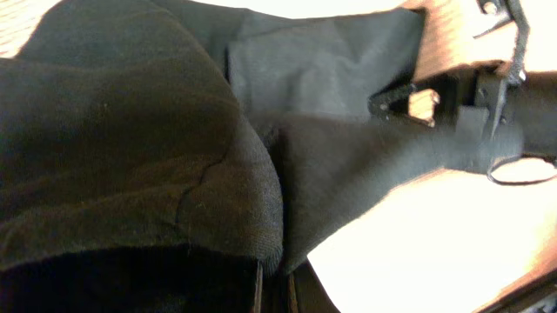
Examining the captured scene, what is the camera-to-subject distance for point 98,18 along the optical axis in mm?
172

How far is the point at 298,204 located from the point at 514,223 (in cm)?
44.0

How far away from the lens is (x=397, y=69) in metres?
0.277

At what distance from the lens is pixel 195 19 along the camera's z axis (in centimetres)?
22.4

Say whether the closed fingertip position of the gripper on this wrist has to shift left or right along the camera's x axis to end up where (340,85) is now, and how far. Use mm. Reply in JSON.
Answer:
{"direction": "right", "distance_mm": 59}

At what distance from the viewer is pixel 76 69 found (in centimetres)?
16.9

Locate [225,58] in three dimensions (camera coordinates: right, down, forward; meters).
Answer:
(-0.046, -0.084, 0.240)

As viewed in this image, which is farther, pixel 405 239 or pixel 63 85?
pixel 405 239

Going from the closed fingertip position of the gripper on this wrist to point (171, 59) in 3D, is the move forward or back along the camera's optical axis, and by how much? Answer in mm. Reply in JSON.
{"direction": "forward", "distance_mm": 75}

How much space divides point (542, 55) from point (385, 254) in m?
0.285

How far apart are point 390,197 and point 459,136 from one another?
0.444 ft

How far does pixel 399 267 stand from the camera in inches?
14.06

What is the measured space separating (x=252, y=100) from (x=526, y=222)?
41.7cm

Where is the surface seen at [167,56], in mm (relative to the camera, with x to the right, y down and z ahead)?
(-68, -62, 171)

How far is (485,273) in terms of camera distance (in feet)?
1.316

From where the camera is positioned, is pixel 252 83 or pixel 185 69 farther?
pixel 252 83

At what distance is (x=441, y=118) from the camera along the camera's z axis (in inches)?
8.49

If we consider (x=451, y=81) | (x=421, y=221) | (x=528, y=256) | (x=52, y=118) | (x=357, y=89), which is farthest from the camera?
(x=528, y=256)

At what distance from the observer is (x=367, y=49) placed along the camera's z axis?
26.4 centimetres

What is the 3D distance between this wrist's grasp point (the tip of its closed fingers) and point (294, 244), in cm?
1.5

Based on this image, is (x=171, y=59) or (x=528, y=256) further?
(x=528, y=256)

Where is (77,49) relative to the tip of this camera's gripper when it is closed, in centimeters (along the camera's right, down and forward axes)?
(-12.2, -9.9, 7.5)

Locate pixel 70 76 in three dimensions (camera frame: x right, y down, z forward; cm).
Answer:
(-12.5, -4.8, 16.6)

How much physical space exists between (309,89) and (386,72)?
8.1cm

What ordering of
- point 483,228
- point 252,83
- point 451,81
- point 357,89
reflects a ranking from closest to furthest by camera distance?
point 451,81 < point 252,83 < point 357,89 < point 483,228

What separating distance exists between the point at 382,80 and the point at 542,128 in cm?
13.1

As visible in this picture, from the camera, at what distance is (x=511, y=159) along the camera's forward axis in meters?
0.201
